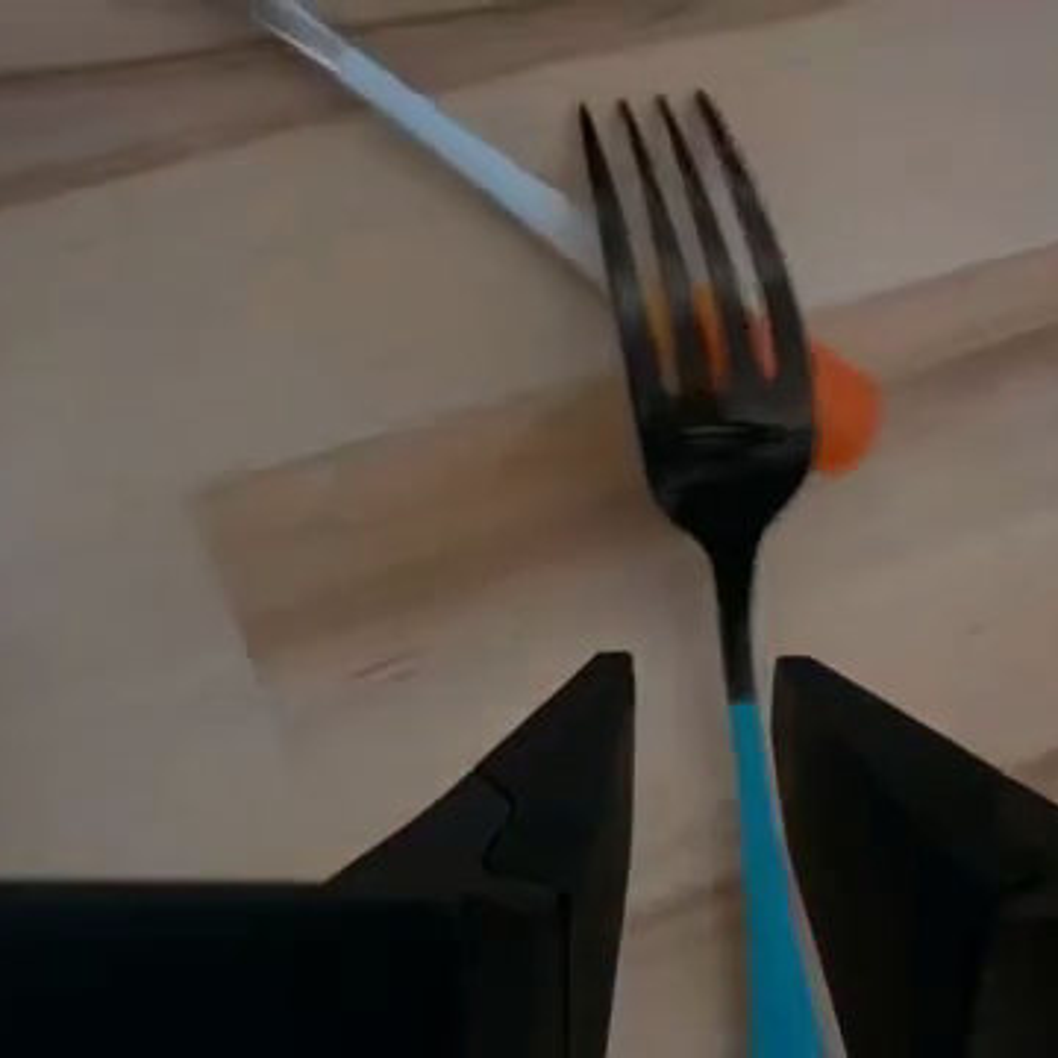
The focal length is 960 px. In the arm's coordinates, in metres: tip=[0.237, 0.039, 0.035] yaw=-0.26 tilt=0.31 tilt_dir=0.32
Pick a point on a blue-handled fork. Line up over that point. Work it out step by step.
Blue-handled fork: at (733, 559)
Going straight down, the gripper lands at: (615, 603)
Error right in the picture ≈ 0.017 m
Error up in the picture ≈ 0.008 m
Picture right, in the arm's axes = (cos(yaw), sin(yaw)) = (cos(-0.26), sin(-0.26)) = (0.966, -0.257)
Picture up, in the arm's axes = (-sin(yaw), cos(yaw)) = (0.257, 0.966)
Move = error right * picture right + error up * picture up = 0.017 * (0.966, -0.257) + 0.008 * (0.257, 0.966) = (0.018, 0.003) m
Goal = tip + move = (0.237, 0.039) + (0.018, 0.003) = (0.255, 0.042) m
Length of the move = sqrt(0.018^2 + 0.003^2) = 0.018 m
Already lined up (within 0.02 m)? 0.018 < 0.02, so yes
